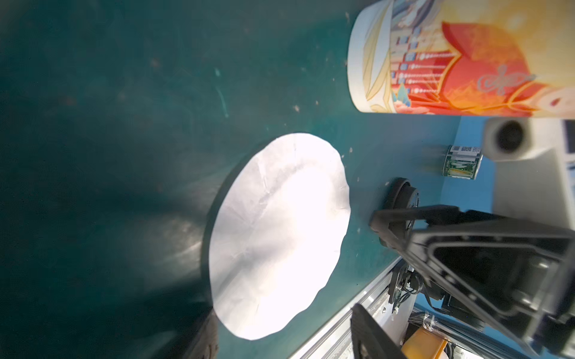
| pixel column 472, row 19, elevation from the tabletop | 0.06 m. |
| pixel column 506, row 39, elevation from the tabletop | 0.07 m. |
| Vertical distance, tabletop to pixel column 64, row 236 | 0.00 m. |
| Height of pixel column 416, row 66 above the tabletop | 0.04 m. |
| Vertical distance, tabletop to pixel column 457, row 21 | 0.05 m. |
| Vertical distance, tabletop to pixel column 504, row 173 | 0.09 m. |
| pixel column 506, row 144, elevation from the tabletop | 0.08 m. |
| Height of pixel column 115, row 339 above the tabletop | 0.00 m. |
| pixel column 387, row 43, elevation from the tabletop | 0.02 m. |
